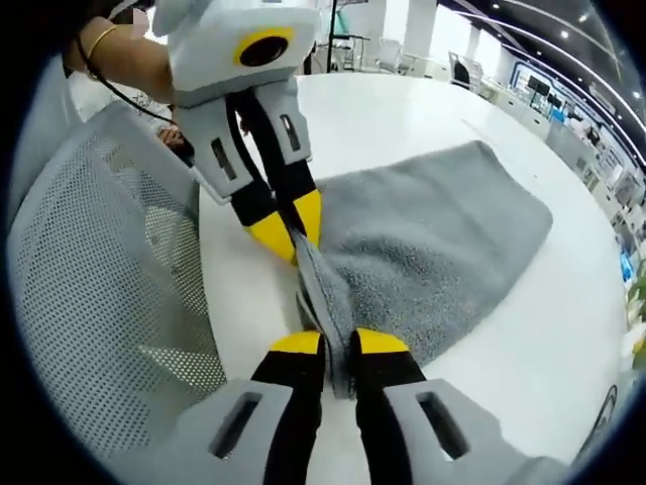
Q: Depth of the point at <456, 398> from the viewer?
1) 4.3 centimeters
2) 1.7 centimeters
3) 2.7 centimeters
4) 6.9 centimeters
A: 1
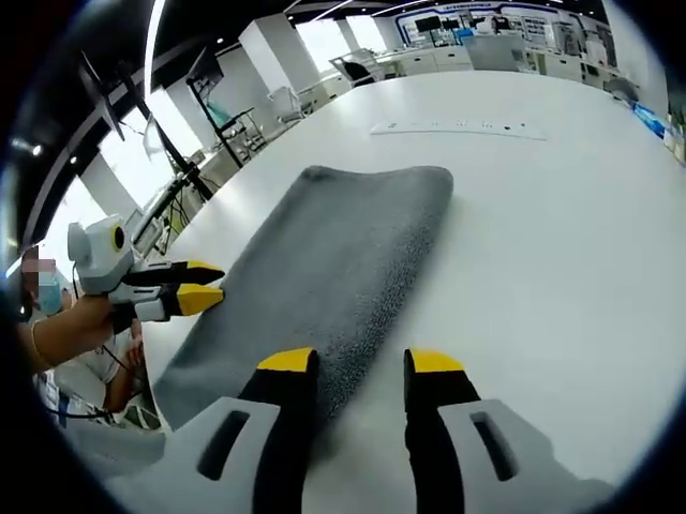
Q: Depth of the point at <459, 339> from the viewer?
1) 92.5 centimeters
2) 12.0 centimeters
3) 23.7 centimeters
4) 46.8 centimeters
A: 2
